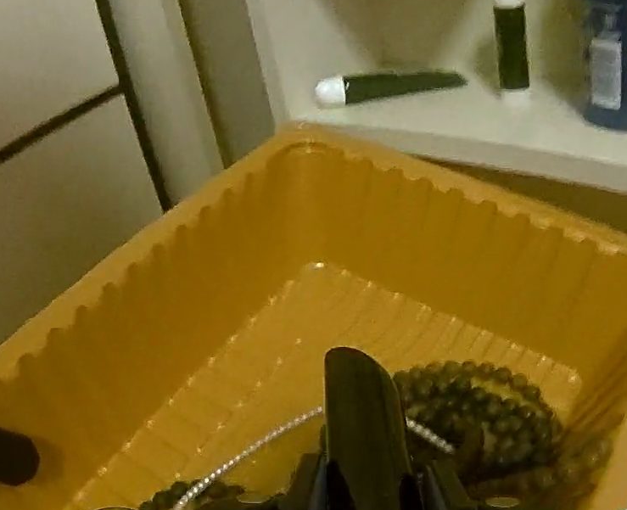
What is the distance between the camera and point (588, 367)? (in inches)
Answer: 10.5 inches.
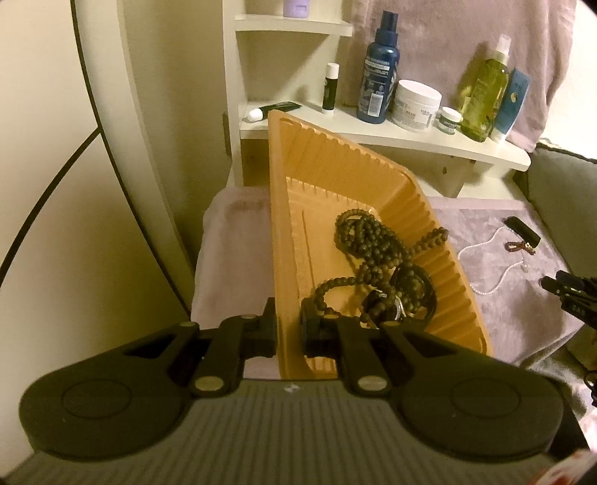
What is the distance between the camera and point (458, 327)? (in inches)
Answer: 8.0 inches.
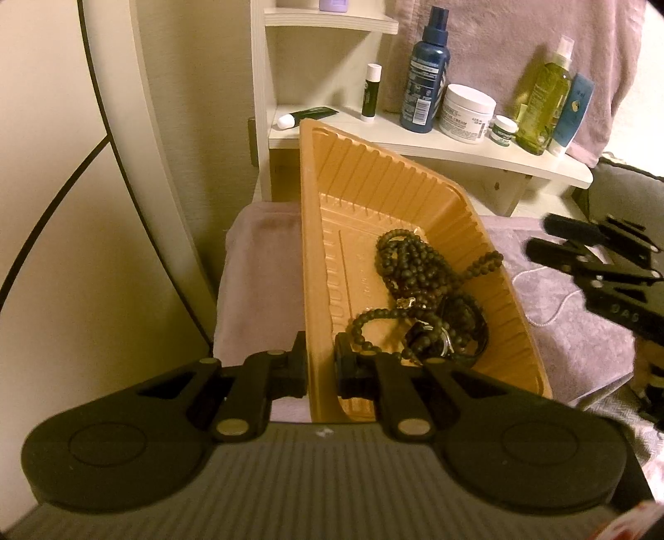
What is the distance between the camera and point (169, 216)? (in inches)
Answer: 17.2 inches.
